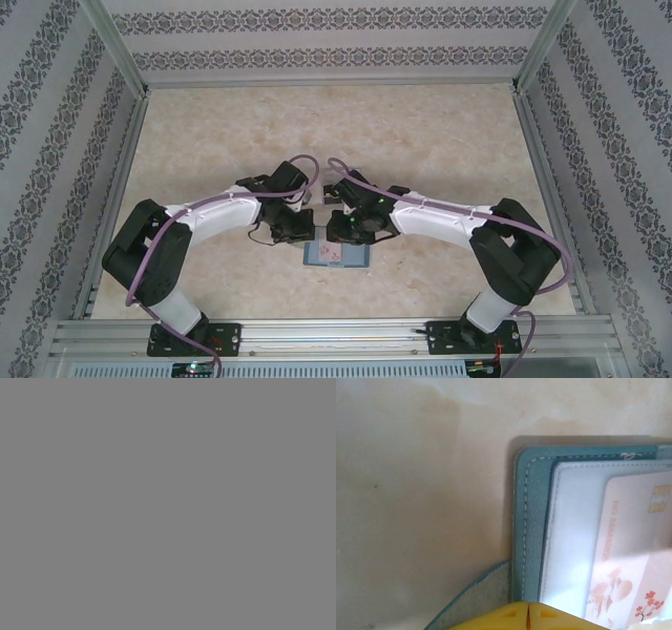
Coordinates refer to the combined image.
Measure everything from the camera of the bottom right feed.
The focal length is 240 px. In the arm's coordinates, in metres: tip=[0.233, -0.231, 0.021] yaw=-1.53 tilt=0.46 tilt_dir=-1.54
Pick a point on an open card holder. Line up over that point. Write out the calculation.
Open card holder: pixel (534, 499)
Spot straight below the gripper: (518, 597)
Error right in the picture ~ 0.004 m
Error up in the picture ~ 0.045 m
Picture right, in the arm's axes = (cos(yaw), sin(yaw)) = (cos(-1.53), sin(-1.53)) = (0.041, -0.999)
Picture up, in the arm's axes = (-sin(yaw), cos(yaw)) = (0.999, 0.041)
Move = error right * picture right + error up * picture up = 0.004 * (0.041, -0.999) + 0.045 * (0.999, 0.041) = (0.045, -0.002) m
Target = tip + move = (0.233, -0.231) + (0.045, -0.002) = (0.278, -0.233) m
Distance to move = sqrt(0.045**2 + (-0.002)**2) = 0.045 m
Lined up already (within 0.02 m)? 0.045 >= 0.02, so no
